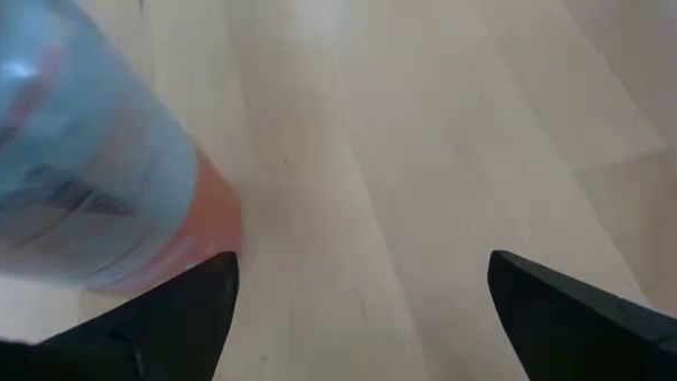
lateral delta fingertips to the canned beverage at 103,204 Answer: 6.8 cm to the left
